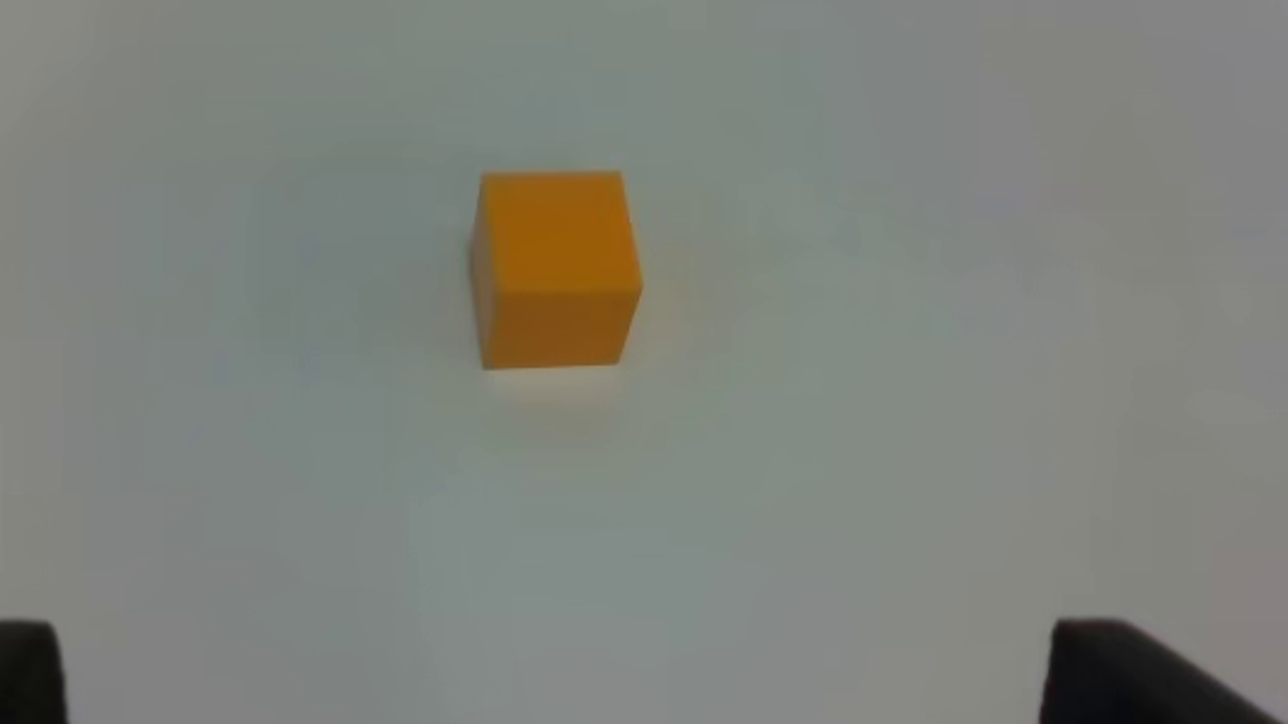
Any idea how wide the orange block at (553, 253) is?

Maybe 45mm.

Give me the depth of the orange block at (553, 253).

I'd estimate 371mm.

